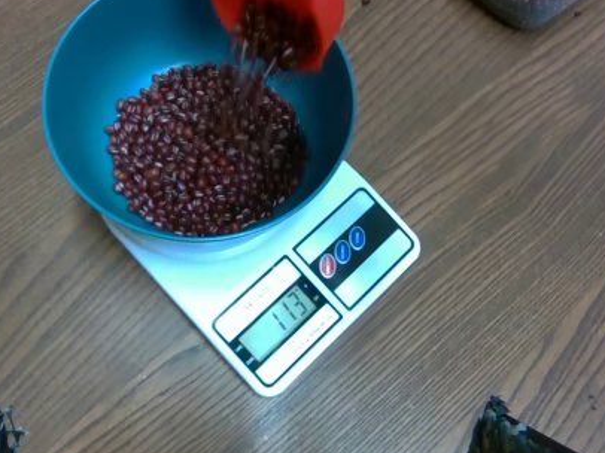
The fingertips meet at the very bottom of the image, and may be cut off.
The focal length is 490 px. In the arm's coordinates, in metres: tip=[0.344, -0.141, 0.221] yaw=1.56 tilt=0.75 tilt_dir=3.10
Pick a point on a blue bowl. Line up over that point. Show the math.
Blue bowl: at (140, 32)
Going straight down, the gripper lands at: (234, 415)
Offset right in the image ≈ -0.063 m
Offset up in the image ≈ 0.227 m
Image right, in the arm's axes = (cos(yaw), sin(yaw)) = (cos(1.56), sin(1.56)) = (0.011, 1.000)
Image up, in the arm's axes = (-sin(yaw), cos(yaw)) = (-1.000, 0.011)
Move = offset right · image right + offset up · image up = -0.063 · (0.011, 1.000) + 0.227 · (-1.000, 0.011) = (-0.228, -0.061) m
Goal = tip + move = (0.344, -0.141) + (-0.228, -0.061) = (0.116, -0.202) m
Length of the move = √((-0.228)² + (-0.061)²) = 0.236 m
Lined up before the move (within 0.02 m)? 0.236 ≥ 0.02, so no
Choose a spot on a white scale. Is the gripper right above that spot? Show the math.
White scale: at (271, 289)
Going straight down, the gripper lands at: (234, 415)
Offset right in the image ≈ 0.022 m
Offset up in the image ≈ 0.078 m
Image right, in the arm's axes = (cos(yaw), sin(yaw)) = (cos(1.56), sin(1.56)) = (0.011, 1.000)
Image up, in the arm's axes = (-sin(yaw), cos(yaw)) = (-1.000, 0.011)
Move = offset right · image right + offset up · image up = 0.022 · (0.011, 1.000) + 0.078 · (-1.000, 0.011) = (-0.078, 0.023) m
Goal = tip + move = (0.344, -0.141) + (-0.078, 0.023) = (0.266, -0.118) m
Length of the move = √((-0.078)² + 0.023²) = 0.081 m
Lined up (within 0.02 m)? 0.081 ≥ 0.02, so no
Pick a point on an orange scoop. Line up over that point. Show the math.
Orange scoop: at (328, 14)
Going straight down, the gripper lands at: (234, 415)
Offset right in the image ≈ 0.037 m
Offset up in the image ≈ 0.172 m
Image right, in the arm's axes = (cos(yaw), sin(yaw)) = (cos(1.56), sin(1.56)) = (0.011, 1.000)
Image up, in the arm's axes = (-sin(yaw), cos(yaw)) = (-1.000, 0.011)
Move = offset right · image right + offset up · image up = 0.037 · (0.011, 1.000) + 0.172 · (-1.000, 0.011) = (-0.172, 0.039) m
Goal = tip + move = (0.344, -0.141) + (-0.172, 0.039) = (0.172, -0.102) m
Length of the move = √((-0.172)² + 0.039²) = 0.176 m
Lined up before the move (within 0.02 m)? 0.176 ≥ 0.02, so no
